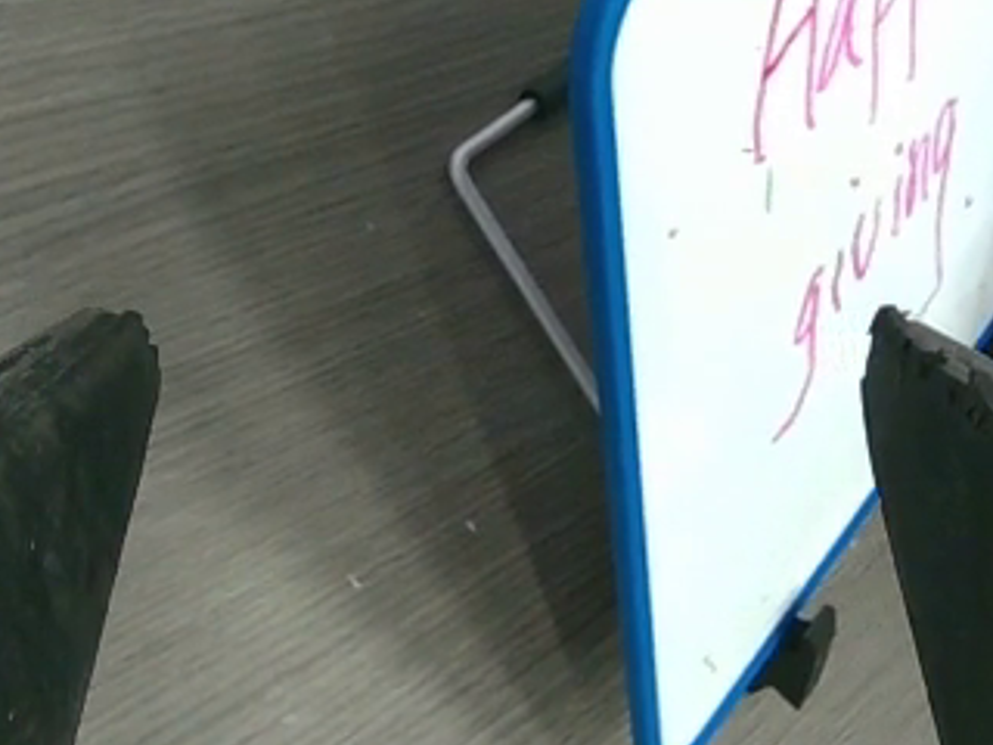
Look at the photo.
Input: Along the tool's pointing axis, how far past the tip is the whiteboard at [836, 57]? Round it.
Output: 10 cm
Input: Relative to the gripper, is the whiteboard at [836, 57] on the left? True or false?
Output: False
